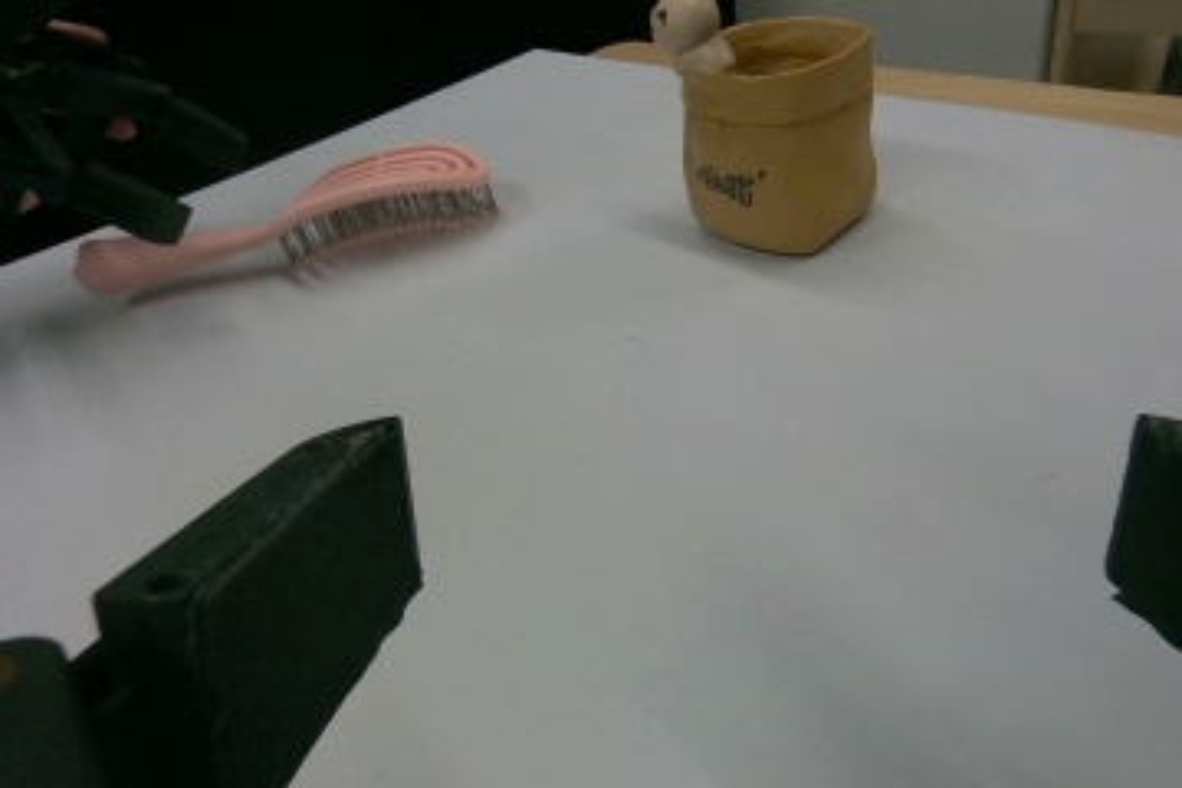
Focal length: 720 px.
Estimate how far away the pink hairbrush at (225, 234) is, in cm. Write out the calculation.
True size ≈ 22.1 cm
Opposite edges: (75, 270), (487, 173)
Apparent size = √((487 − 75)² + (270 − 173)²) = 423 px
Distance from the camera = focal length × true size ÷ apparent size = 720 × 22.1 ÷ 423 = 37.6 cm
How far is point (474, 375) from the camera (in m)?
0.28
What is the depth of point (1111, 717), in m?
0.15
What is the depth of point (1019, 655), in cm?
16.0
